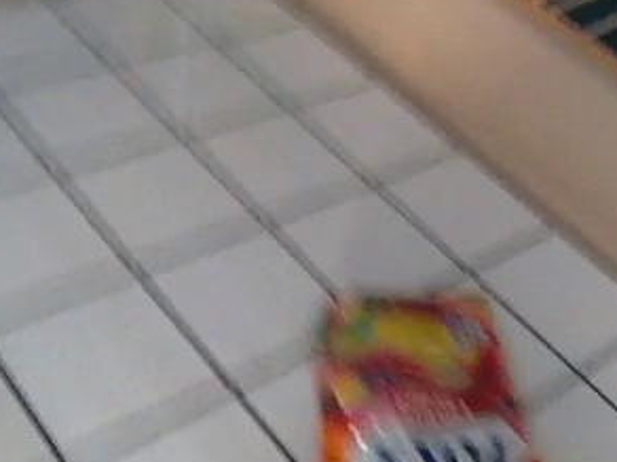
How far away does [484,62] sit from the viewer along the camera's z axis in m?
0.685

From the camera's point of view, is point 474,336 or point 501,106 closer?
point 474,336

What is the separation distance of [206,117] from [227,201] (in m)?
0.089

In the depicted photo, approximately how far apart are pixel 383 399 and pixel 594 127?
0.320m

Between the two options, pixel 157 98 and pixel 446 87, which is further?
pixel 446 87

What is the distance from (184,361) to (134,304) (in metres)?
0.047

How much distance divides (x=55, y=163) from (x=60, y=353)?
0.507 ft

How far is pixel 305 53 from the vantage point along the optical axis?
2.321 feet

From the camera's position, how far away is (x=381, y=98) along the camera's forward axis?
2.247 ft

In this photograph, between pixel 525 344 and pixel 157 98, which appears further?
pixel 157 98

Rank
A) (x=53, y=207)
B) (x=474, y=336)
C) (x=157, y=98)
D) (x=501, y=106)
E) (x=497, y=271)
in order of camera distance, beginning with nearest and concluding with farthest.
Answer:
(x=474, y=336)
(x=53, y=207)
(x=497, y=271)
(x=157, y=98)
(x=501, y=106)

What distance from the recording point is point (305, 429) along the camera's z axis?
0.431 meters

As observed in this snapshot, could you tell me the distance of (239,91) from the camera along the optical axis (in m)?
0.644

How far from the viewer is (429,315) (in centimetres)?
45.8

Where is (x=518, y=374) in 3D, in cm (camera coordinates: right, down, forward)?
(12.6, 8.7, 49.9)

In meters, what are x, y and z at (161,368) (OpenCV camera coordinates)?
(-0.079, 0.073, 0.439)

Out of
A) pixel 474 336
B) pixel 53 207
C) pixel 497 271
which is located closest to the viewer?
pixel 474 336

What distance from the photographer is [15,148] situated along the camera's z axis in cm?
53.7

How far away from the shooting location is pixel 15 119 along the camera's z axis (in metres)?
0.558

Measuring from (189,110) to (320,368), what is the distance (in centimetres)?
23.7

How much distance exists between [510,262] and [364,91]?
19.7 centimetres

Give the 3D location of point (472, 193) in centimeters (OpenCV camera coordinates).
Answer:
(11.9, -2.7, 62.1)

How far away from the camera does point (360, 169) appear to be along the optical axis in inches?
24.02
